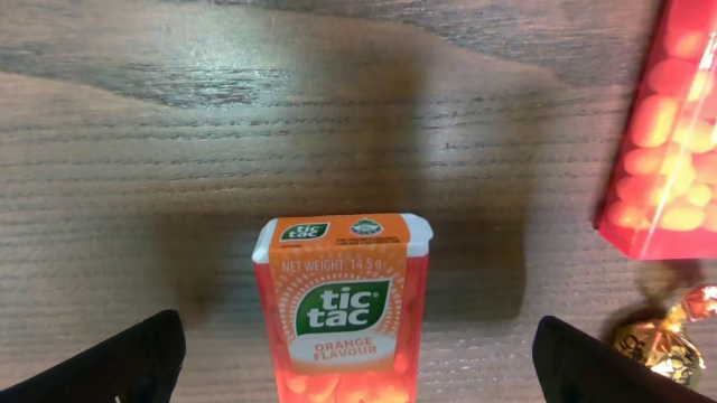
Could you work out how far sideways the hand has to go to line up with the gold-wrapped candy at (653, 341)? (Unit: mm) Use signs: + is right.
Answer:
88
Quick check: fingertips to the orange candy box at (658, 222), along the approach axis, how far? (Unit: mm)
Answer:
7
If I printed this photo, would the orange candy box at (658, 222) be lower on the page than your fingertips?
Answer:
no
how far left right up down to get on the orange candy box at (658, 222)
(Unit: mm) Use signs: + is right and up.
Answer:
(71, 34)
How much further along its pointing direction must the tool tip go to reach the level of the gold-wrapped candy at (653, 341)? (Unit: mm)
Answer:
11
